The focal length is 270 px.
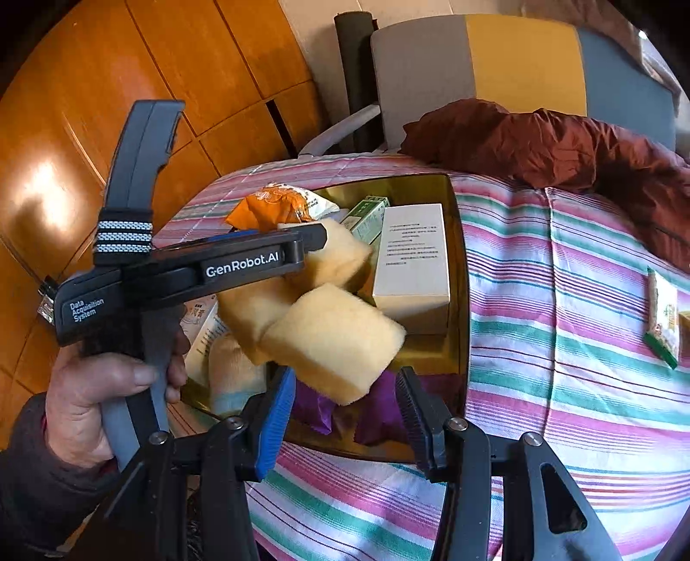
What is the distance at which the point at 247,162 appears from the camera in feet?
3.166

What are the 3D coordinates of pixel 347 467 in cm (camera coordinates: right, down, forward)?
(0.3, 11.4, 15.9)

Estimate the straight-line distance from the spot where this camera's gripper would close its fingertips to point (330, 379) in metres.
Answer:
0.012

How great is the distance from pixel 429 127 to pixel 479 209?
0.574 feet

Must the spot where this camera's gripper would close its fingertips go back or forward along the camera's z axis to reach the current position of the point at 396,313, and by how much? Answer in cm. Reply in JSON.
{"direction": "forward", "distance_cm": 4.6}

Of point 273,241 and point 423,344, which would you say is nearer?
point 273,241

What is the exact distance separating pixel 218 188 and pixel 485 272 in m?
0.724

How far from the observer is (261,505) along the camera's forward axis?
153mm

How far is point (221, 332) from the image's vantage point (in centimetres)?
23.3

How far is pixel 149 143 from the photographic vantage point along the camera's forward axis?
72 mm

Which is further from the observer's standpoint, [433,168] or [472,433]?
[433,168]

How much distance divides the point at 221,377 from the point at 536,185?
42.1 centimetres

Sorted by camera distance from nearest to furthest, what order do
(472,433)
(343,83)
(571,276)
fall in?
(472,433) < (571,276) < (343,83)

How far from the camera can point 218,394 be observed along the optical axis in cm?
18.1

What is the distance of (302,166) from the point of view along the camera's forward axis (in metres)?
0.523

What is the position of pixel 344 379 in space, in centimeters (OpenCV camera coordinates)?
(0.0, 4.0, 13.5)

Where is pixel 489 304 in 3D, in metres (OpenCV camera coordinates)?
(0.126, 0.001, 0.205)

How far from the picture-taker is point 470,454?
0.060 meters

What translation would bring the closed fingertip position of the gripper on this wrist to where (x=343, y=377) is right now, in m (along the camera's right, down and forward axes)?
(-0.001, 0.003, 0.006)

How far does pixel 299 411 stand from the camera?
0.170 meters

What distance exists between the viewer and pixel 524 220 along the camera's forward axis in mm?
244

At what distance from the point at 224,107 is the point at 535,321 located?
1183 mm

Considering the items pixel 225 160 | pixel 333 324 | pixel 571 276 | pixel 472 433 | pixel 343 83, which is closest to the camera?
pixel 472 433

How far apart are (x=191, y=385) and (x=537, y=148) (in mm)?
460

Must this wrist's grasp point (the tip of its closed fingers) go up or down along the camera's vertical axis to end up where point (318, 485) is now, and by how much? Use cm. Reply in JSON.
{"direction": "down", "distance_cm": 9.3}

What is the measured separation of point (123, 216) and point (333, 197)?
0.903 feet

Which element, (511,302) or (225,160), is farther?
(225,160)
